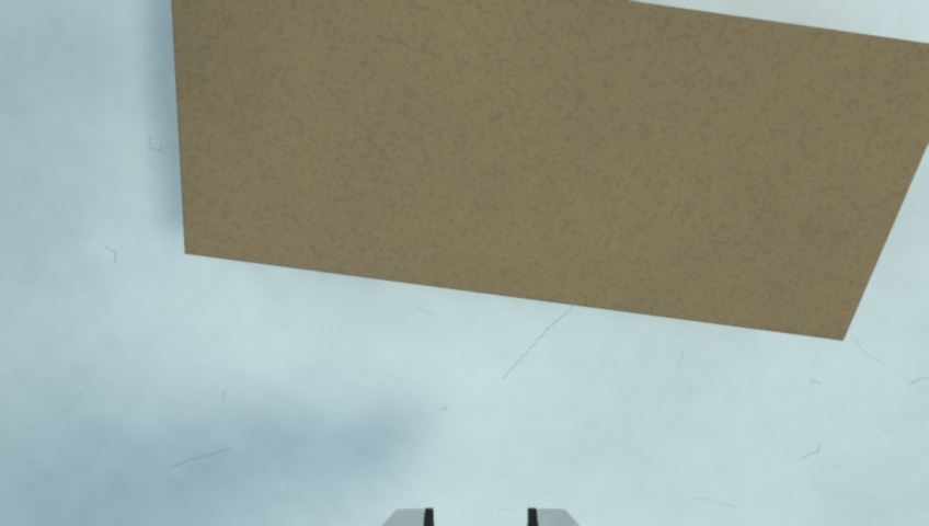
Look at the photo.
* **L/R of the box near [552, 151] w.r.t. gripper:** right
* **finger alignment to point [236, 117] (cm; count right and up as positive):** [-5.5, 8.5]
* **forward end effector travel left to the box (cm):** 2.9
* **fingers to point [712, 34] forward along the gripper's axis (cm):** 2.9
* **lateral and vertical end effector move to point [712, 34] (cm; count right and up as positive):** [4.7, 10.3]
